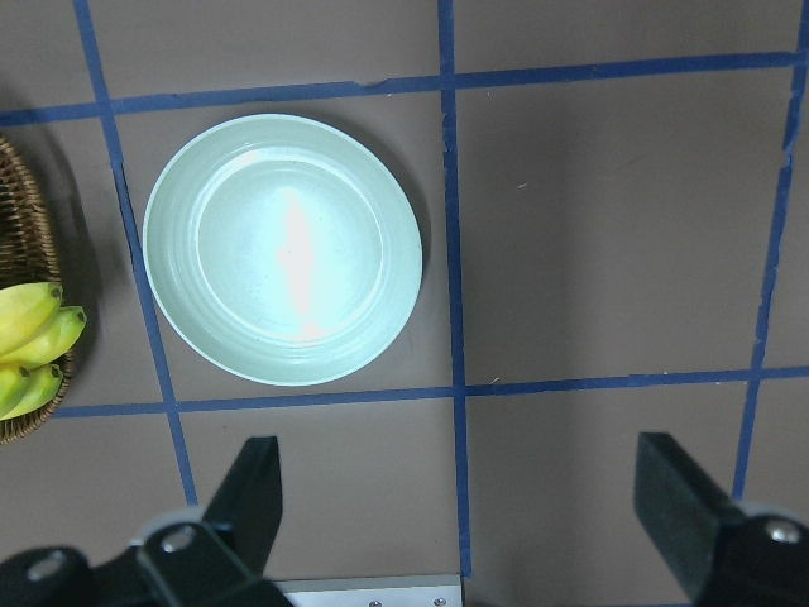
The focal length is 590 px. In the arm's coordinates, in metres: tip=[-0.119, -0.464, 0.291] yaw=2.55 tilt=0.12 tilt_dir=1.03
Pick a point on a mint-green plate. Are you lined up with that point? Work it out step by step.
Mint-green plate: at (282, 245)
Spot straight below the gripper: (435, 227)
Error right in the picture ≈ -0.112 m
Error up in the picture ≈ -0.010 m
Picture right, in the arm's axes = (cos(yaw), sin(yaw)) = (cos(2.55), sin(2.55)) = (-0.830, 0.558)
Picture up, in the arm's axes = (-sin(yaw), cos(yaw)) = (-0.558, -0.830)
Move = error right × picture right + error up × picture up = -0.112 × (-0.830, 0.558) + (-0.010) × (-0.558, -0.830) = (0.099, -0.054) m
Target = tip + move = (-0.119, -0.464) + (0.099, -0.054) = (-0.020, -0.518) m
Length of the move = √(0.099² + (-0.054)²) = 0.113 m
Lined up (within 0.02 m)? 0.113 ≥ 0.02, so no
